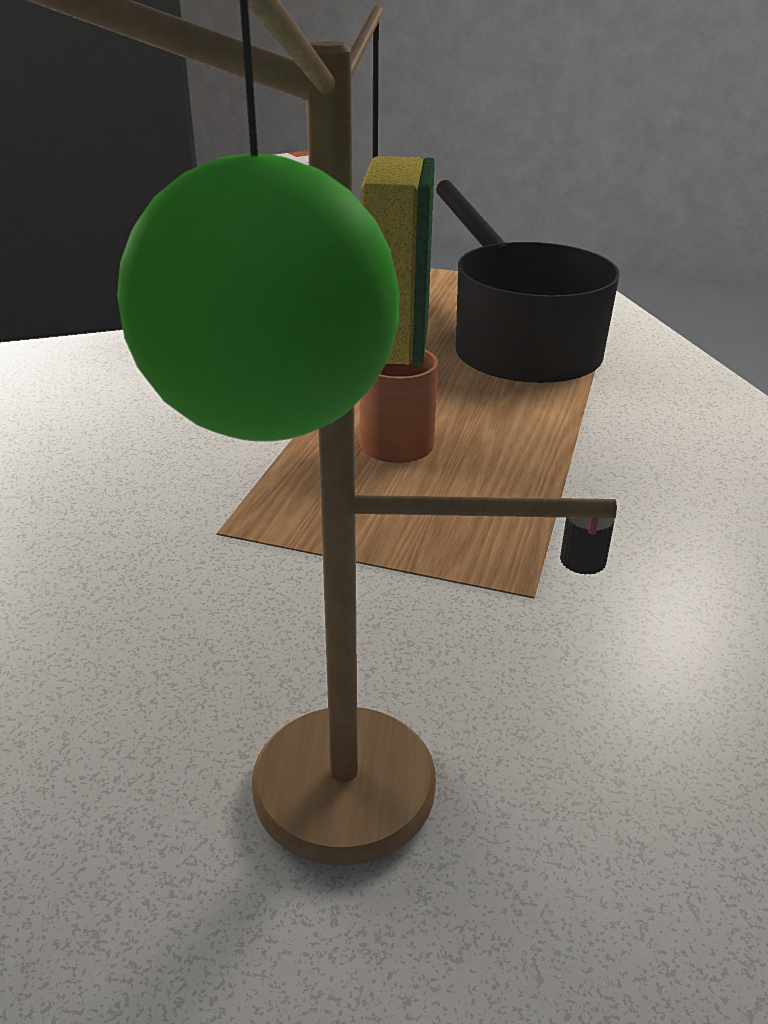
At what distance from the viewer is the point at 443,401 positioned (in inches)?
35.23

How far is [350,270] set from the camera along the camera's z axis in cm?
19.1

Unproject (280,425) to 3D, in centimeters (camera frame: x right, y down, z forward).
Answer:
(-2.4, -2.0, 20.4)

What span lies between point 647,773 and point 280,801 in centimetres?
21.2

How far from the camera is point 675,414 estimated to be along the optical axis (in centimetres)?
88.1

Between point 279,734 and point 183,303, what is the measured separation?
37.8 centimetres

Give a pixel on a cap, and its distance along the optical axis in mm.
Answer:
[586, 545], 398 mm

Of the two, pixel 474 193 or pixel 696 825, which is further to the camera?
pixel 474 193

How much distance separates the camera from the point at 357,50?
36.3 cm

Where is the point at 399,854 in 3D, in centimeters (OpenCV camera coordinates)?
(0.8, 18.1, 47.1)

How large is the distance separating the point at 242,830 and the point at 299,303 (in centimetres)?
37.2

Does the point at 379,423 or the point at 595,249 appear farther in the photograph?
the point at 595,249

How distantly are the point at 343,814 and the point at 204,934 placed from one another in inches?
3.52

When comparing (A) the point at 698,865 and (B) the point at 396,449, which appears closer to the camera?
(A) the point at 698,865

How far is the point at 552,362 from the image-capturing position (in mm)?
919

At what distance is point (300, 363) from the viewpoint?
19.1 cm

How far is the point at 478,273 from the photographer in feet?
3.312

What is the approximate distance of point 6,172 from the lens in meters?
2.014

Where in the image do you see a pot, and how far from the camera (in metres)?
(529, 321), 0.893 metres
